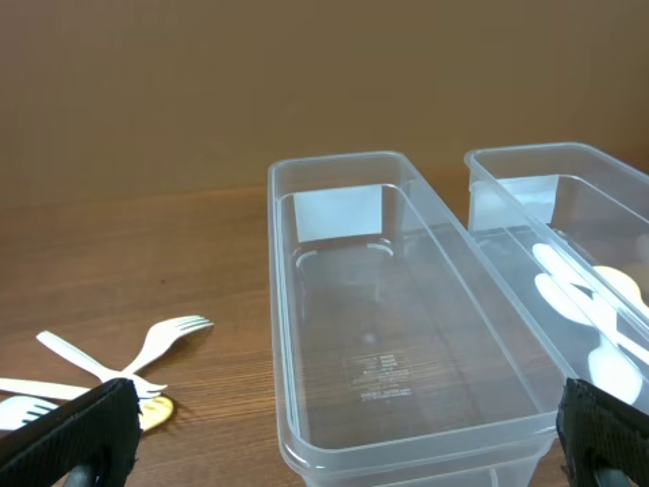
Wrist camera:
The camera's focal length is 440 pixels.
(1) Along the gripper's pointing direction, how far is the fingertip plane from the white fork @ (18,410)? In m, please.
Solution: 0.140
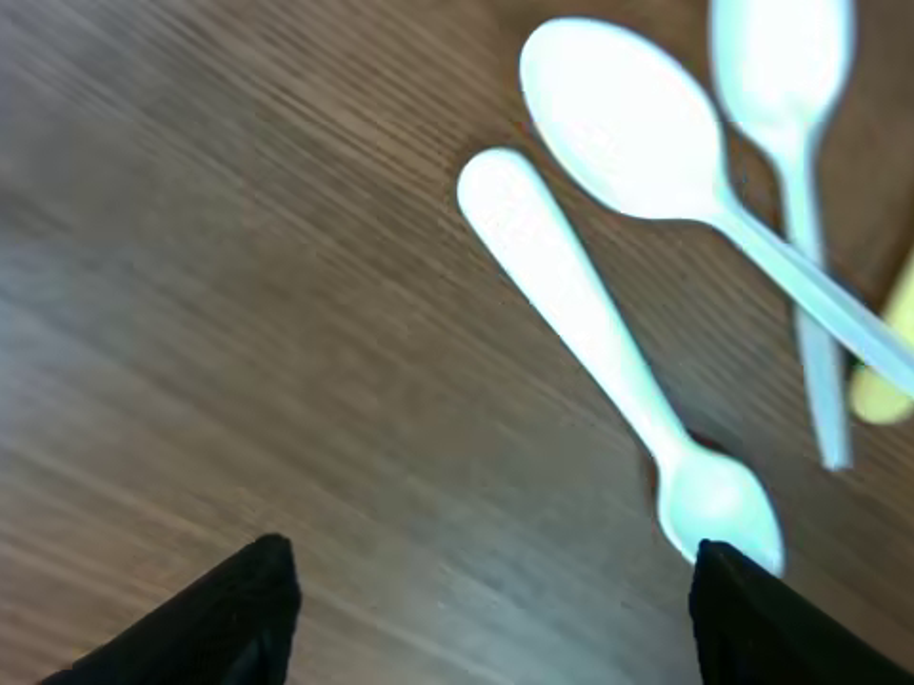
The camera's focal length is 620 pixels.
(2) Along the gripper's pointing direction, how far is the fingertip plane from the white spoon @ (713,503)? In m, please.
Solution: 0.085
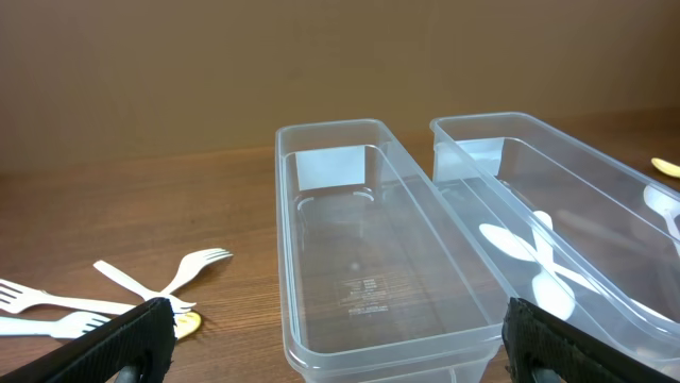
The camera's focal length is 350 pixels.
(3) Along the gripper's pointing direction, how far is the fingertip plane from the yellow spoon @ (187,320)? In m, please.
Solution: 0.142
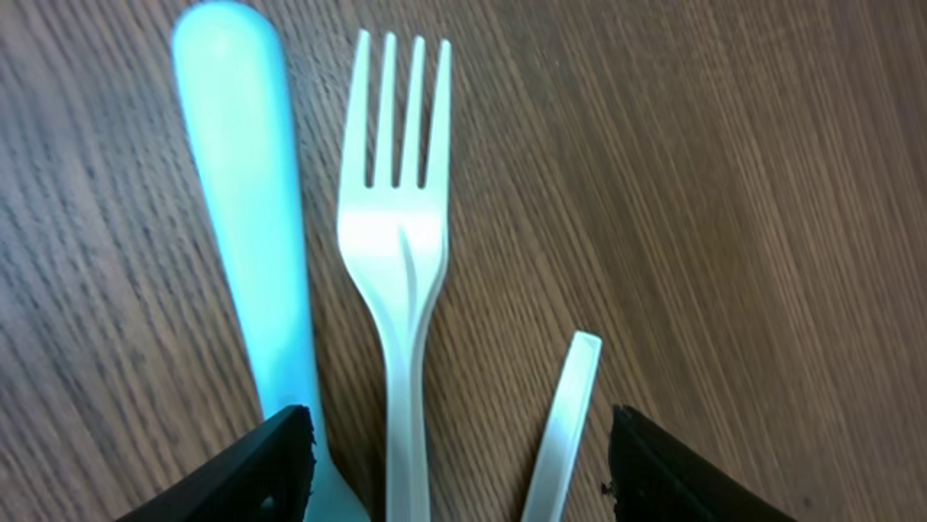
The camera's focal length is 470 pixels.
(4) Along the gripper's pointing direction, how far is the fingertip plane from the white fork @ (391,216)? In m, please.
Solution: 0.034
